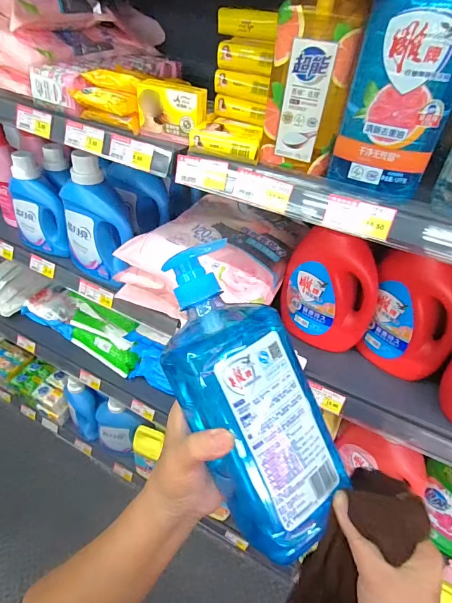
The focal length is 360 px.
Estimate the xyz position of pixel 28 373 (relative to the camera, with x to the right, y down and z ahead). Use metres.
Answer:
(-0.779, 0.282, 1.425)

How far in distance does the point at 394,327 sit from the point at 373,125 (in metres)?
0.373

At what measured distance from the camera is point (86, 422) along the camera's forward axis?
4.424 feet

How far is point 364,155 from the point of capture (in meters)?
0.406

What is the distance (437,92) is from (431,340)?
41.2 centimetres

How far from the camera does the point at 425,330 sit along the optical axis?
61.8 centimetres

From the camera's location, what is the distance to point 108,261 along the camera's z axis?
0.776 m

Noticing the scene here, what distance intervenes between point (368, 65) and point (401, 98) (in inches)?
1.84

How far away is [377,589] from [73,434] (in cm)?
141.7

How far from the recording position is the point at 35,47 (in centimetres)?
60.3

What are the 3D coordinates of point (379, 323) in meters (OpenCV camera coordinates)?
(0.280, 0.041, 0.662)

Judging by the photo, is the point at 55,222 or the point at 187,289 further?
the point at 55,222

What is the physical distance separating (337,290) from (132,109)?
443 mm

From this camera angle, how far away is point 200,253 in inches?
11.10

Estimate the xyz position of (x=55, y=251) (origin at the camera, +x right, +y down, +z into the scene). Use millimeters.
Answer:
(-414, -120, 878)

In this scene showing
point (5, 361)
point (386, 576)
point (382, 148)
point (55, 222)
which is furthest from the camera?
point (5, 361)

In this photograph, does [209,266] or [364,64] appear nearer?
[364,64]

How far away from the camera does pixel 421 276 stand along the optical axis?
579 mm

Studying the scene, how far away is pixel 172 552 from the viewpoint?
0.293 metres

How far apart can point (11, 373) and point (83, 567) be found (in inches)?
53.54

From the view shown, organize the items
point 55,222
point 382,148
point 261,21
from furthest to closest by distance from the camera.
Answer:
1. point 55,222
2. point 261,21
3. point 382,148

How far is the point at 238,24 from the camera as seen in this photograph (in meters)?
0.534

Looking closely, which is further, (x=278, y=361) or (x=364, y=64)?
(x=364, y=64)
